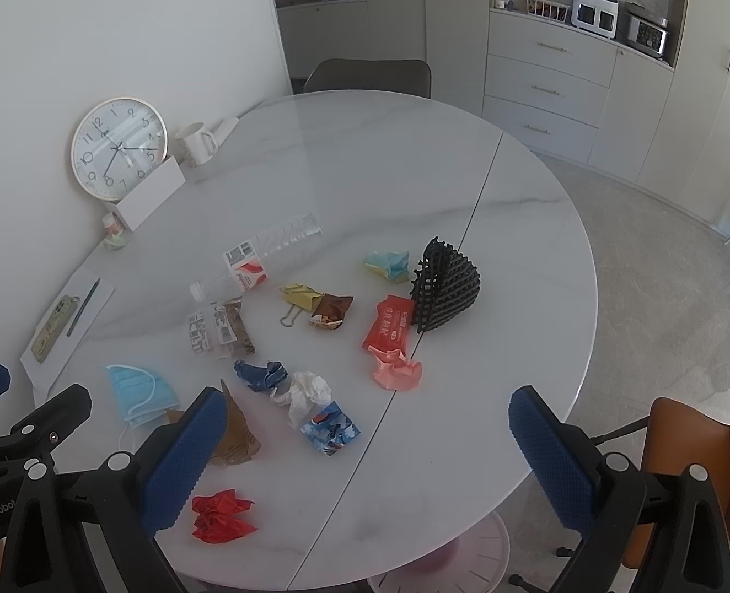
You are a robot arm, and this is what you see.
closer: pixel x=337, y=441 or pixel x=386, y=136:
pixel x=337, y=441
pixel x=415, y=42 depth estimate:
169.2 cm
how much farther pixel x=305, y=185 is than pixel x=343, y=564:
37.2 cm
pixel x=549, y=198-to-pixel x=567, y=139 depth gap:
114.7 cm
